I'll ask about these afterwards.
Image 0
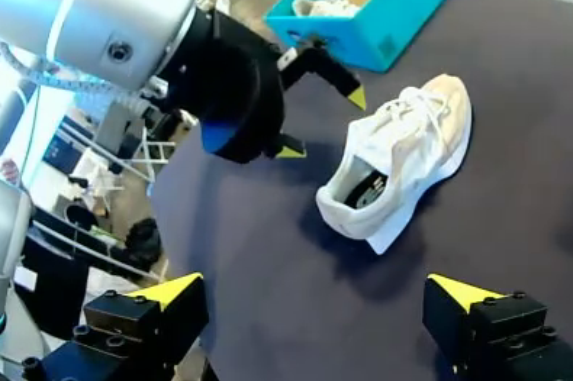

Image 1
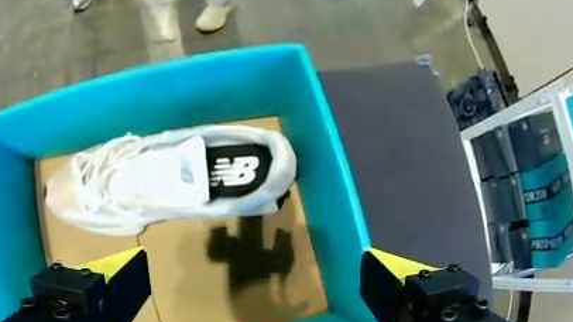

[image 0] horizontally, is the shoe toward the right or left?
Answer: right
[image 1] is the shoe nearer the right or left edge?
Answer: left
